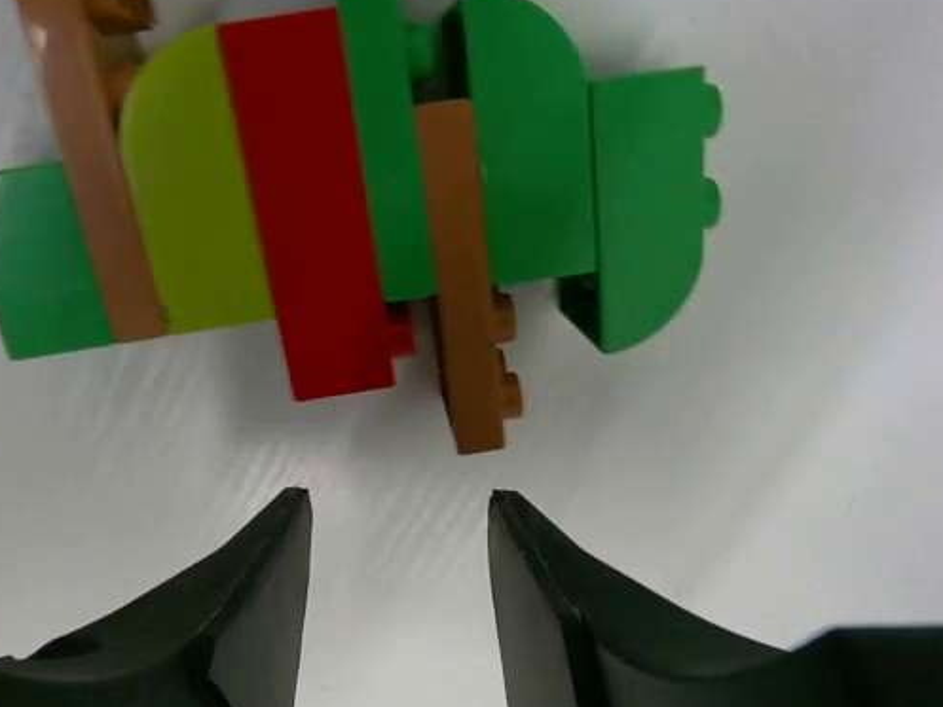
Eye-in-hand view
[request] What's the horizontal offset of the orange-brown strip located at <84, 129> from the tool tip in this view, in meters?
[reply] 0.048 meters to the left.
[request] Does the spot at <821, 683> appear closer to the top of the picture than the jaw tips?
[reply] No.
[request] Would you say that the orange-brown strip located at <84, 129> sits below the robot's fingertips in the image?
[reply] No.
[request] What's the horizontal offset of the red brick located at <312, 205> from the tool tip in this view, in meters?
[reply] 0.013 meters to the left.
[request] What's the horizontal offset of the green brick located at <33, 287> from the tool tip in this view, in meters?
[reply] 0.060 meters to the left.
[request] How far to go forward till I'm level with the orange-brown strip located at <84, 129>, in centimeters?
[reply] Roughly 2.8 centimeters.
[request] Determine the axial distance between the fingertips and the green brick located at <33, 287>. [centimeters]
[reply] Roughly 1.6 centimeters.
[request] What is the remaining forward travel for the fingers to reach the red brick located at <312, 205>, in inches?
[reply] Roughly 1.0 inches.
